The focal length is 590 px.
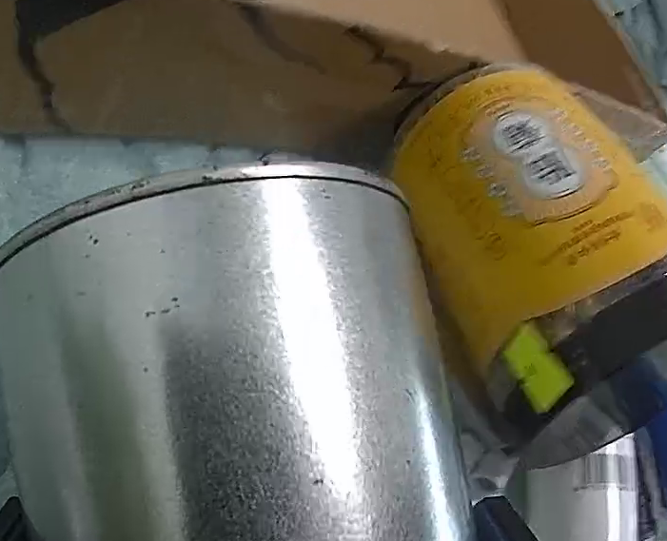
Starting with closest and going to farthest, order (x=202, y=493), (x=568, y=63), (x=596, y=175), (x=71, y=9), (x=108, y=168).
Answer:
(x=202, y=493) → (x=71, y=9) → (x=596, y=175) → (x=108, y=168) → (x=568, y=63)

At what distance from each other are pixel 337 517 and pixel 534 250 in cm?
11.3

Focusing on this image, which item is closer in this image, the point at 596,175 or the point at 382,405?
the point at 382,405

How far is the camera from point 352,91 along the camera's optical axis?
21.0cm

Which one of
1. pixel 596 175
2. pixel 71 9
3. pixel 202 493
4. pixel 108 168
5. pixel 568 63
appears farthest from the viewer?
pixel 568 63

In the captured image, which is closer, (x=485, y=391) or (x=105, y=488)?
(x=105, y=488)

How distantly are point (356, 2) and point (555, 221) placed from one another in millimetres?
214

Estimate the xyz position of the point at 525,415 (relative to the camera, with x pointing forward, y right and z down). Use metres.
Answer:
(0.158, 0.056, 0.040)

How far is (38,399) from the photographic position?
0.276ft

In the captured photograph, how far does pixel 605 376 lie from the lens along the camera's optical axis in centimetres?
14.2

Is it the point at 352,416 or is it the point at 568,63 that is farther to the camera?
the point at 568,63

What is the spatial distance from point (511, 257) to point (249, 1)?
0.11 metres

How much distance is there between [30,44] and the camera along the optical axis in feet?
0.48

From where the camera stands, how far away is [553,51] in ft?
1.29

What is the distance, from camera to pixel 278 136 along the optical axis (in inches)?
8.98

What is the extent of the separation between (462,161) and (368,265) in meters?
0.11

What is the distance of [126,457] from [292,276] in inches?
1.40

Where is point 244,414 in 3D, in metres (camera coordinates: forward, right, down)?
(0.077, -0.012, 0.019)

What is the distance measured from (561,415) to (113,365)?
123 millimetres

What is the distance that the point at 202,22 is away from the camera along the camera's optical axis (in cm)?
15.9

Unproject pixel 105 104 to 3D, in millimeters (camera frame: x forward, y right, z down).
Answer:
(182, -75, -58)

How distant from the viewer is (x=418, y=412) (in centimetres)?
9.1

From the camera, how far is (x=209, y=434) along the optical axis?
2.99 inches
